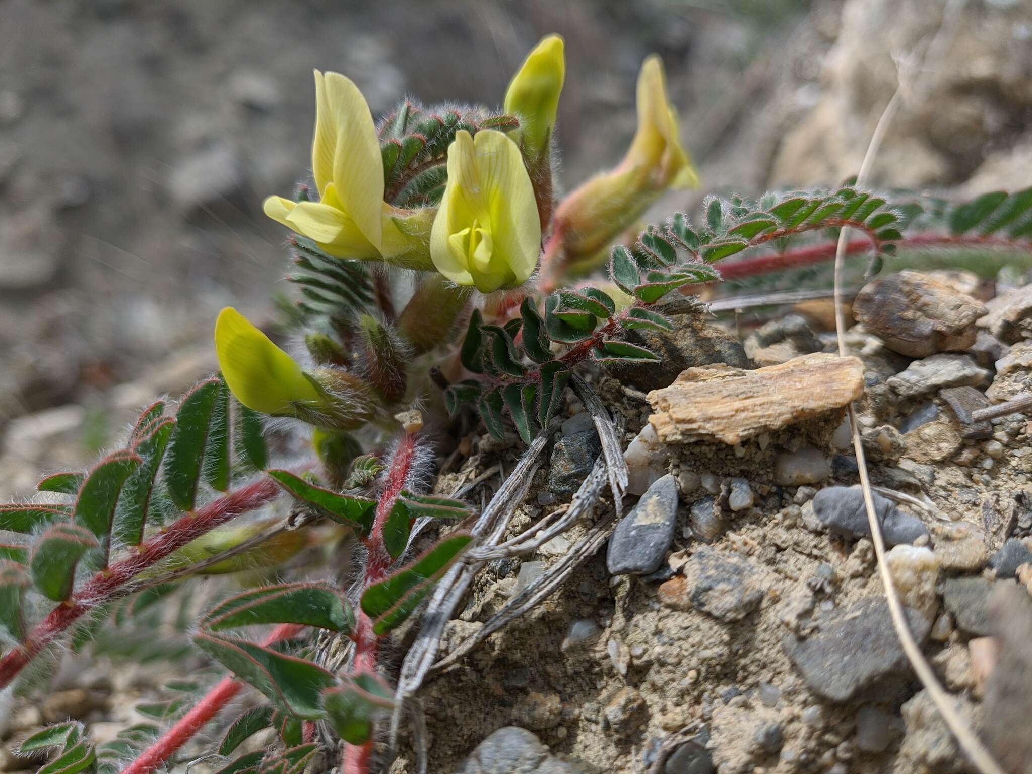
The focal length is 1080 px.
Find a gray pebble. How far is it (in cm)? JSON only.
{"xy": [852, 649], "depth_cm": 12.0}
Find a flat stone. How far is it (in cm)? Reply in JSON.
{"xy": [754, 398], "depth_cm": 13.8}
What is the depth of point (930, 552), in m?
0.125
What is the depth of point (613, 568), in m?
0.136
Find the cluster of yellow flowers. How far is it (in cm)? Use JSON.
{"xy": [462, 217], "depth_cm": 14.3}
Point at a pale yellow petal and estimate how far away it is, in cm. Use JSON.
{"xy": [356, 157], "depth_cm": 14.1}
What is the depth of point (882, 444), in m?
0.144
